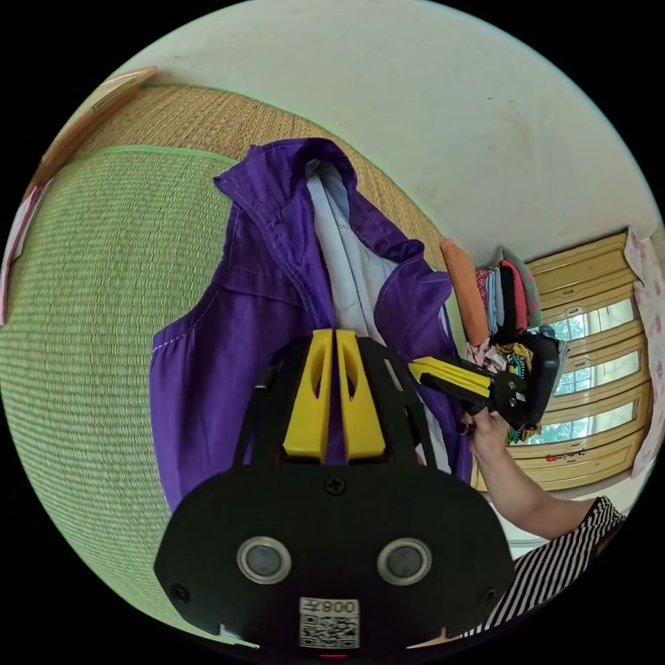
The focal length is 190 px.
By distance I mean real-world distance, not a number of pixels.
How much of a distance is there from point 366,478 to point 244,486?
3.7 cm

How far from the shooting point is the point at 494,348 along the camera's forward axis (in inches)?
27.68

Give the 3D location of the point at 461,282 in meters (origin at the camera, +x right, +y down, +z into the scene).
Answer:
(0.516, -0.229, 0.681)

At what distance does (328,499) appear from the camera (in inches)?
1.71

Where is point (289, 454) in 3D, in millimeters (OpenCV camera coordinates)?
(-17, 42, 62)

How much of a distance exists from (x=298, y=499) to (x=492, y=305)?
4.202ft

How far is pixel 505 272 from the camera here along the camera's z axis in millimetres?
839

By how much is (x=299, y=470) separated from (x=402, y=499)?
0.103 feet

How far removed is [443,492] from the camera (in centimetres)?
4.2

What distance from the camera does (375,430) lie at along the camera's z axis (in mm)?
68

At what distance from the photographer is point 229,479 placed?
4.6cm

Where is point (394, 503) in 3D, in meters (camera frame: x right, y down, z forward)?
(0.017, 0.046, 0.042)

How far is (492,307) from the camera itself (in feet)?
2.967

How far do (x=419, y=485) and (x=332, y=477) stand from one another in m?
0.026

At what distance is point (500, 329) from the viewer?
2.869 ft

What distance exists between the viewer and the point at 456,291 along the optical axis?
0.687 metres
